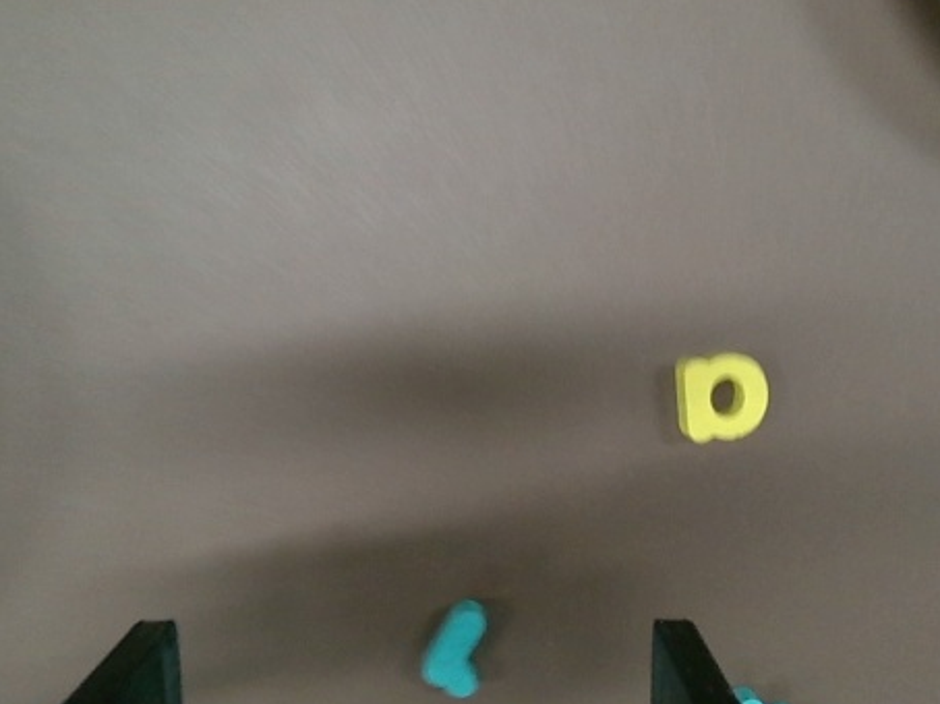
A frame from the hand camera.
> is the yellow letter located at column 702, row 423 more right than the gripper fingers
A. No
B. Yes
B
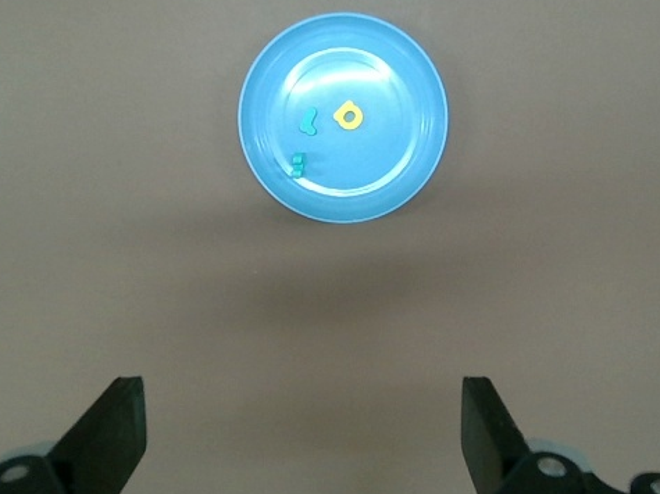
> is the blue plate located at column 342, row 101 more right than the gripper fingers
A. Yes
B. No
A
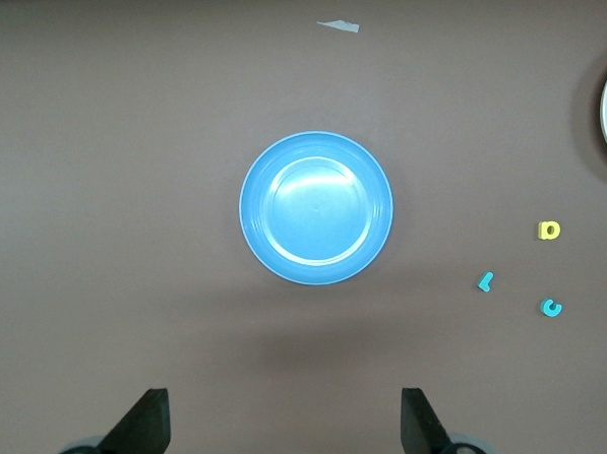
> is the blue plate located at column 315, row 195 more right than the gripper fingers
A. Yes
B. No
A
